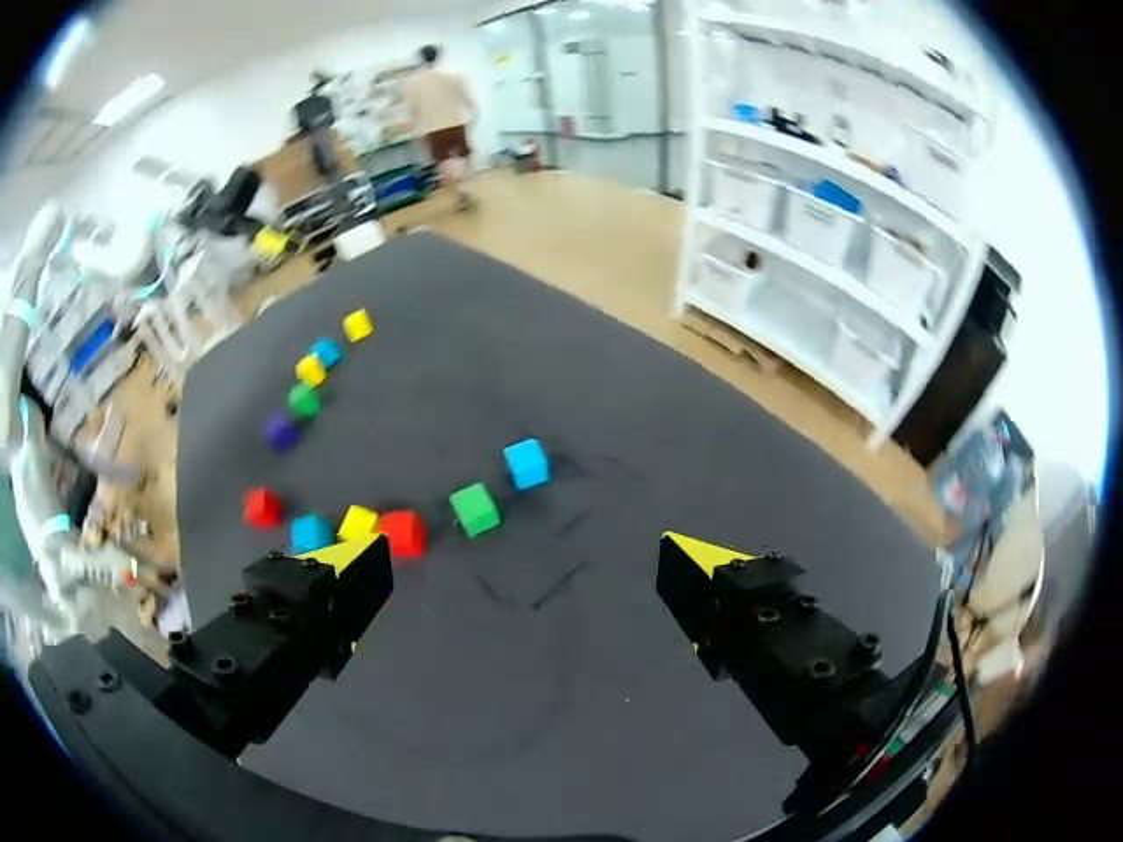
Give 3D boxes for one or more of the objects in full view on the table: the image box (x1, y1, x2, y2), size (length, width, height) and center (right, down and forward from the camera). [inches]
- green cube: [449, 482, 500, 539], [1.3, 1.3, 1.2], [-2.8, 3.1, 12.0] in
- blue cube: [504, 439, 549, 491], [1.3, 1.3, 1.2], [-1.2, 1.7, 13.1] in

